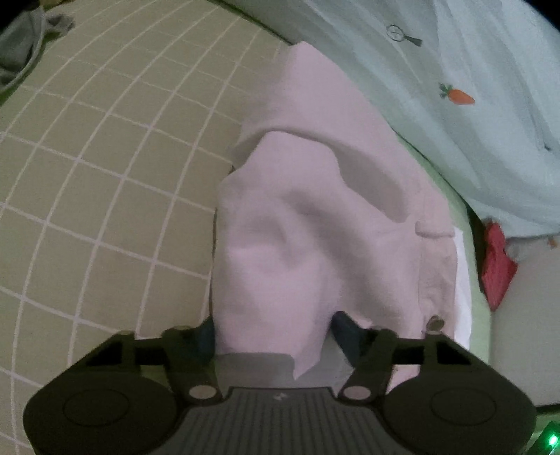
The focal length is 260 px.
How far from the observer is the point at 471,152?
0.384m

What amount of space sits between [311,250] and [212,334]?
67mm

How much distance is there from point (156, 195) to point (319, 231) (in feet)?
0.378

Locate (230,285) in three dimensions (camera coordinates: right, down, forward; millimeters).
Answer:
(-23, 18, 121)

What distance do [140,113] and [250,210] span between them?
142mm

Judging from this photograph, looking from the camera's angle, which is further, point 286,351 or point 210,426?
point 286,351

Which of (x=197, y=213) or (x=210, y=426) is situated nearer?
(x=210, y=426)

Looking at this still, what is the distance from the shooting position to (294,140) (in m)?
0.129

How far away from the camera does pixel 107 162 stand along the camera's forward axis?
0.487 feet

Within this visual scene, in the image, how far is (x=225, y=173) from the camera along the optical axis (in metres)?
0.203

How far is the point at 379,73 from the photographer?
1.007ft

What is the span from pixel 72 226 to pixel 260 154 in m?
0.127

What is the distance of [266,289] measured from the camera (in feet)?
0.403

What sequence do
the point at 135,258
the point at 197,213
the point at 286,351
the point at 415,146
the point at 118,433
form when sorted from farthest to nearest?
the point at 415,146, the point at 197,213, the point at 135,258, the point at 286,351, the point at 118,433

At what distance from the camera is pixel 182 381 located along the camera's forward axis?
0.061 metres

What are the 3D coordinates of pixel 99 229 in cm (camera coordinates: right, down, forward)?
(-11.6, -1.2, 13.7)

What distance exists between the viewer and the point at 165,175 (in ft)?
0.567
